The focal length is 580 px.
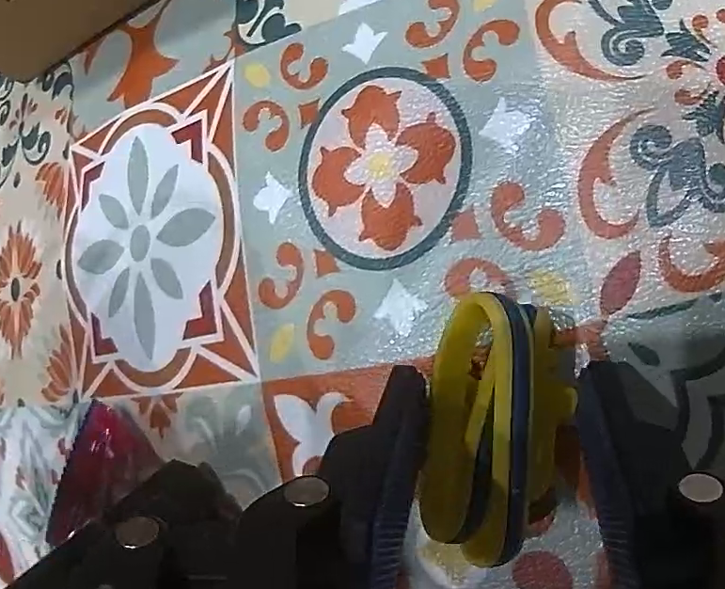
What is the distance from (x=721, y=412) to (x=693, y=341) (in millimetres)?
18

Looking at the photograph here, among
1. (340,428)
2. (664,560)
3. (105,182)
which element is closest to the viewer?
(664,560)

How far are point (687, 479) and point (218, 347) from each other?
0.13 meters

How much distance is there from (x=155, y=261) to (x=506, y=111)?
120 millimetres

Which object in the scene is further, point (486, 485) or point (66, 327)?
point (66, 327)

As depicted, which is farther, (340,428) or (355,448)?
(340,428)

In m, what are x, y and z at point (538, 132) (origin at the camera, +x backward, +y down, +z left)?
(-0.129, -0.039, -0.041)

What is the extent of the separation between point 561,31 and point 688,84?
0.04 metres

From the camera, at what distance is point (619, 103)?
12.1cm

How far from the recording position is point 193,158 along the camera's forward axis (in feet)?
0.58

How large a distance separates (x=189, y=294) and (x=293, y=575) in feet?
0.39

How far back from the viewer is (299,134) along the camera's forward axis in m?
0.16

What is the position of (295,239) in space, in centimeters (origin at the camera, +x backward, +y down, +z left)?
(-15.8, -1.5, 1.8)

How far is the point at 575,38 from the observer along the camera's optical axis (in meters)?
0.13

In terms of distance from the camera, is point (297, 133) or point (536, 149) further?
point (297, 133)

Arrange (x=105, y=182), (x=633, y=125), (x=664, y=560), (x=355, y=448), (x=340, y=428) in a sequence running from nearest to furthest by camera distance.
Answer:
(x=664, y=560) < (x=355, y=448) < (x=633, y=125) < (x=340, y=428) < (x=105, y=182)

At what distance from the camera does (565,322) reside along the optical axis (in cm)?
12.5

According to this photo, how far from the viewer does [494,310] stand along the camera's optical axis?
11.2 cm

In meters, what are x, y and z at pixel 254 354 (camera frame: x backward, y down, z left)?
(-0.163, 0.017, 0.031)

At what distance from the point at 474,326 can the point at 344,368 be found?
0.145 ft

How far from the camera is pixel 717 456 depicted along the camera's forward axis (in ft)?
0.35

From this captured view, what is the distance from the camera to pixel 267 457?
0.16m

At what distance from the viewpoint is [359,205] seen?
0.15 meters
